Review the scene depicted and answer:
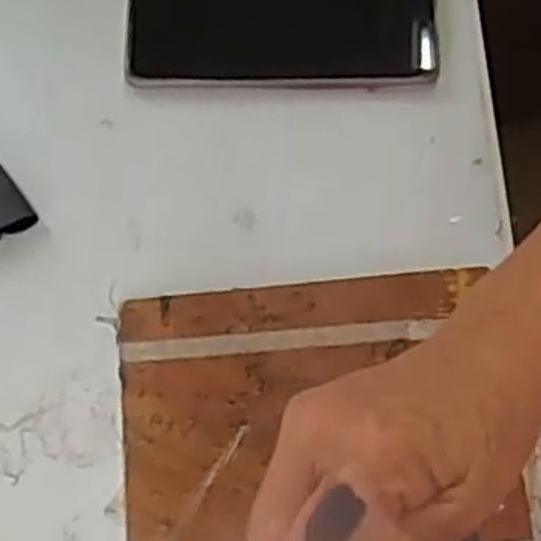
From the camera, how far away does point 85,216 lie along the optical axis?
464 mm

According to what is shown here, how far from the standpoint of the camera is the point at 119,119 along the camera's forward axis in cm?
48.3

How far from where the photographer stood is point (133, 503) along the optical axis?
0.402 meters

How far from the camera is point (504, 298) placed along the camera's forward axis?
301 millimetres

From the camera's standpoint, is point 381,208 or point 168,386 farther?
point 381,208

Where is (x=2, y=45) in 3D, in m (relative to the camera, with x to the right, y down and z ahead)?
(-0.143, -0.120, 0.512)

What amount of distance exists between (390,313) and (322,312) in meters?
0.032

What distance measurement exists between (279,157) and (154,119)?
0.069 metres

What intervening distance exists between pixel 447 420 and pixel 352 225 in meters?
0.215

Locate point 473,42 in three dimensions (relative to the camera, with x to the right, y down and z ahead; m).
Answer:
(0.109, -0.121, 0.485)

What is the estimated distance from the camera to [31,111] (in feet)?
1.610

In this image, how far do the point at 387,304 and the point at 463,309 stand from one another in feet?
0.389

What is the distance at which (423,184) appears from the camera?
18.32 inches

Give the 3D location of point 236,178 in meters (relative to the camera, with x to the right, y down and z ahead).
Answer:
(-0.016, -0.046, 0.464)

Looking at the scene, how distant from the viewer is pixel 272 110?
47.5 centimetres

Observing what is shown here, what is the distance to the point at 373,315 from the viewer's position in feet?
1.397

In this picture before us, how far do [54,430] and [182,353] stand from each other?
0.070 m

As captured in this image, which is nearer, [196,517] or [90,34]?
[196,517]

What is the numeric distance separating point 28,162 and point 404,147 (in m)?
0.192

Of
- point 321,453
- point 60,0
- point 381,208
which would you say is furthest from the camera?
point 60,0

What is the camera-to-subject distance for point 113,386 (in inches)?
17.05

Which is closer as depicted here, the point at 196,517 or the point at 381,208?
the point at 196,517

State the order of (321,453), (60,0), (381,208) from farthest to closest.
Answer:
(60,0) → (381,208) → (321,453)
